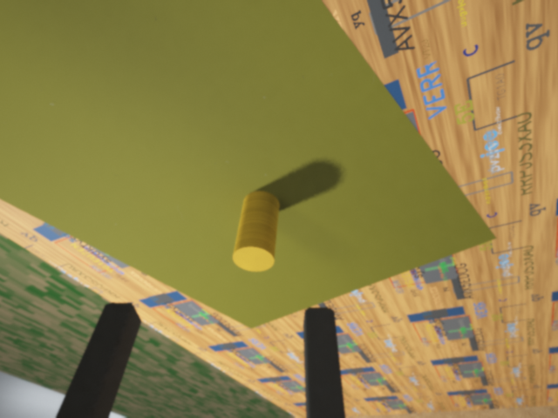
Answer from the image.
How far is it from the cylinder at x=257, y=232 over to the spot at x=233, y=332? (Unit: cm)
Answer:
approx 29.2 cm
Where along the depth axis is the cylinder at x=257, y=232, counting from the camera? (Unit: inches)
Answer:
10.4 in, roughly.
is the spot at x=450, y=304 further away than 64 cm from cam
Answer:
nope
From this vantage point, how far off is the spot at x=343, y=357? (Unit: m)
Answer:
Looks like 0.541 m.
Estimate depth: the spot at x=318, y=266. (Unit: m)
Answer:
Maybe 0.370 m.
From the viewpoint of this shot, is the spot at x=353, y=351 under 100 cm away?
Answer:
yep
